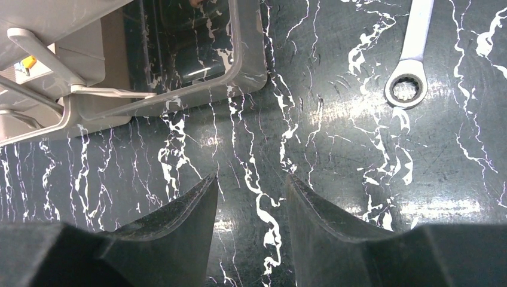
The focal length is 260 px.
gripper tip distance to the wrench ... 201mm
